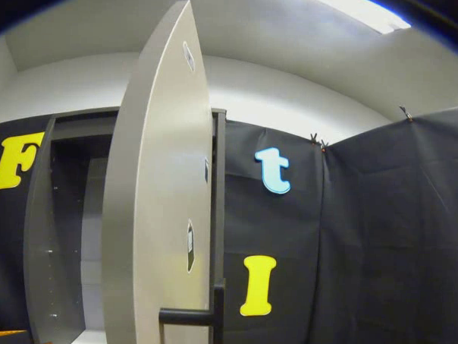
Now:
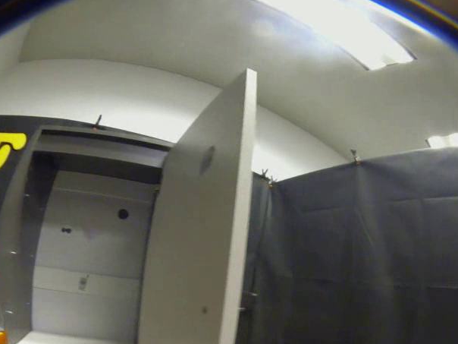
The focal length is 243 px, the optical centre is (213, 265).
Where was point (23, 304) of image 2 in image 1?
[70, 303]
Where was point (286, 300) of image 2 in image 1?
[358, 272]
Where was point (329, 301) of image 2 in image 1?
[404, 272]
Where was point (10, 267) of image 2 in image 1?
[48, 267]
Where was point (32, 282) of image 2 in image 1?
[80, 279]
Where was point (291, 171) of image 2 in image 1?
[342, 134]
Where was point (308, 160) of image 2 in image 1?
[358, 123]
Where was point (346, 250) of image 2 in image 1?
[416, 214]
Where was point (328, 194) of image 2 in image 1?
[387, 154]
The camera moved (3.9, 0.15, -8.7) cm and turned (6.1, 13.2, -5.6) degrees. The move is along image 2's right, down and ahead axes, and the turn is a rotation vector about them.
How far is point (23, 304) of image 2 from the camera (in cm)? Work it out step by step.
Match in image 1: (70, 303)
Lens distortion: too large to triangulate
Depth ≈ 52.8 cm
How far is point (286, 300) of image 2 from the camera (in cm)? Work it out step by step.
Match in image 1: (358, 272)
Lens distortion: too large to triangulate
Depth ≈ 107.2 cm
